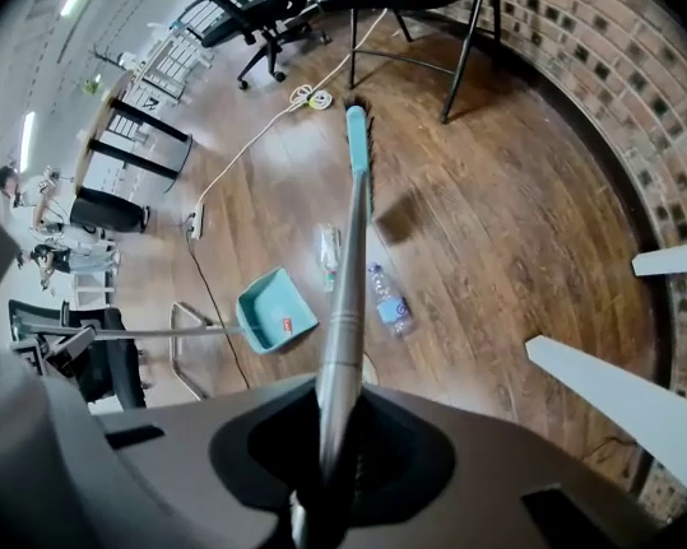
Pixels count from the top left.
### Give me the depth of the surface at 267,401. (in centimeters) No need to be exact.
about 7 centimeters

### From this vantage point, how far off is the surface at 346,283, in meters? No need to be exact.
about 0.12 meters

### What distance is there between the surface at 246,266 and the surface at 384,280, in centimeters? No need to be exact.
about 57 centimeters

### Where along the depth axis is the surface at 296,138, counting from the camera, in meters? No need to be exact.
about 0.71 meters

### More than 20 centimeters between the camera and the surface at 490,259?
yes

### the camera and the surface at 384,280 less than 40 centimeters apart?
no

